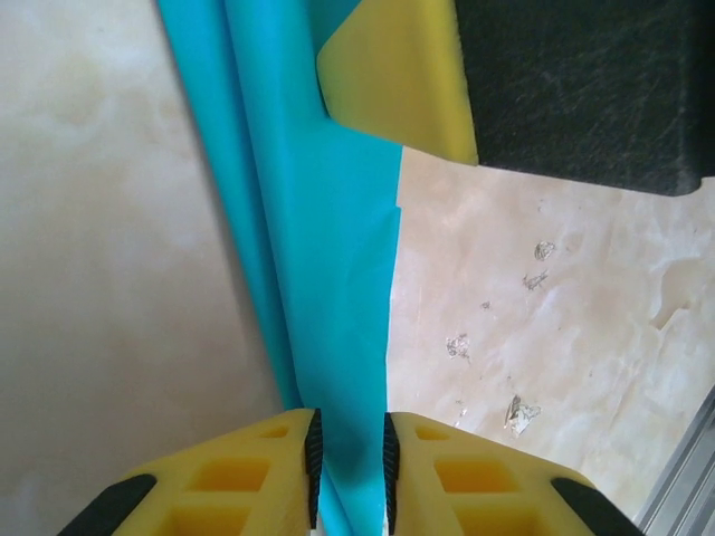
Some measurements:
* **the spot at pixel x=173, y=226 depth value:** 87 mm
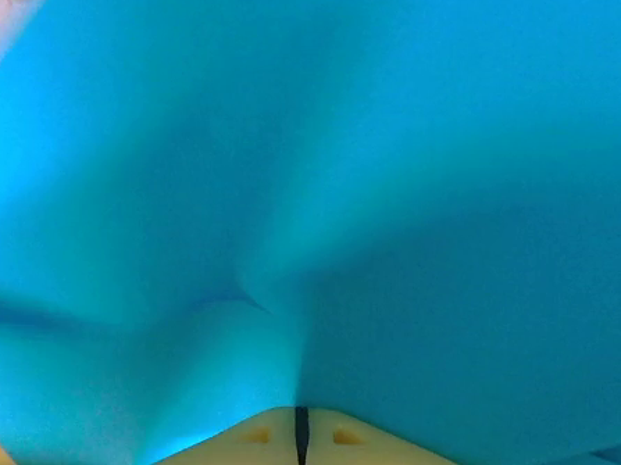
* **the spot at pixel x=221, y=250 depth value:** 94 mm
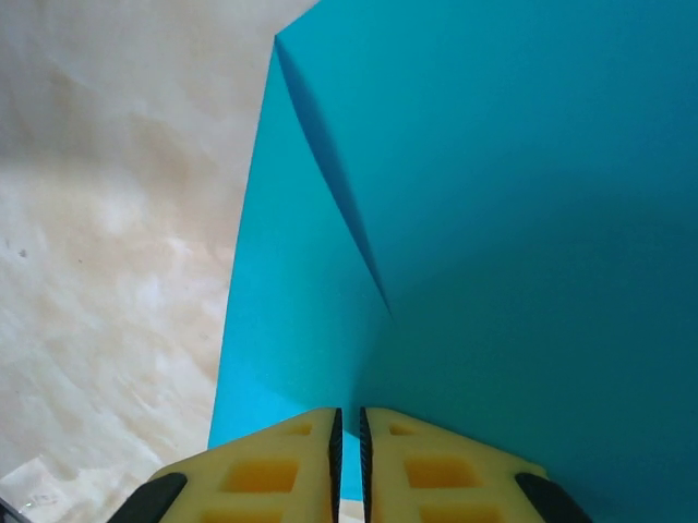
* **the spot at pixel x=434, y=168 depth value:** 73 mm
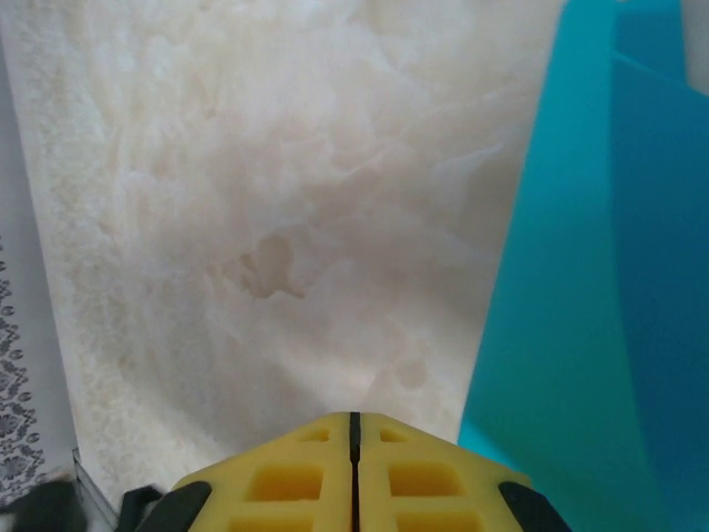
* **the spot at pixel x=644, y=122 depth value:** 80 mm
